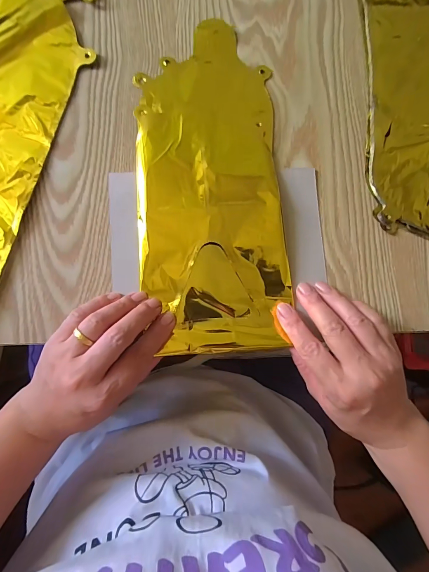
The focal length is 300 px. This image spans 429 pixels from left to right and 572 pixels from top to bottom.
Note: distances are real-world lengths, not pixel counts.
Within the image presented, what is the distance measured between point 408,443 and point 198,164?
0.292m

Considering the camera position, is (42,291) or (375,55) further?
(375,55)

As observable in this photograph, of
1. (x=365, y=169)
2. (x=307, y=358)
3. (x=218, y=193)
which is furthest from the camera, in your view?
(x=365, y=169)

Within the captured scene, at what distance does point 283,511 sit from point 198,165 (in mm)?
283

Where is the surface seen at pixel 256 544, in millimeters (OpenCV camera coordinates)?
(26, 157, 181)

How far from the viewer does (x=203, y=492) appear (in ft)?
0.835

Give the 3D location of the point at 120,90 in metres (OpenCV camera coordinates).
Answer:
(-0.088, -0.185, 0.281)

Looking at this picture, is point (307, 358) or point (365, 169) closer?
point (307, 358)

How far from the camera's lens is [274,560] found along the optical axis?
17.3cm

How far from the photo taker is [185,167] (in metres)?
0.266

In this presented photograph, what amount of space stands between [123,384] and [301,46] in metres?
0.364

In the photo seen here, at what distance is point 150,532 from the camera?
18.8 cm

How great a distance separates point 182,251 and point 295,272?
0.104m

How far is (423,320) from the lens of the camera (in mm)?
279

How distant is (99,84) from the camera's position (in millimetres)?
280

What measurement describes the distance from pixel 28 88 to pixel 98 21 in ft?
0.321

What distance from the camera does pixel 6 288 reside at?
0.249 m

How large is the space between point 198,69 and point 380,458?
394 millimetres

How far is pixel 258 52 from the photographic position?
0.299m

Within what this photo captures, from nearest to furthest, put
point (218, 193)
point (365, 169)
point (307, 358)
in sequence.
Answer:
1. point (307, 358)
2. point (218, 193)
3. point (365, 169)

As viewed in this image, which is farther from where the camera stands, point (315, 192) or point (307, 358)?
point (315, 192)

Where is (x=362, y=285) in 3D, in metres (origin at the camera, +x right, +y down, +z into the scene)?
(0.138, -0.001, 0.279)

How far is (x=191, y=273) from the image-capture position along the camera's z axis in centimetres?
26.0
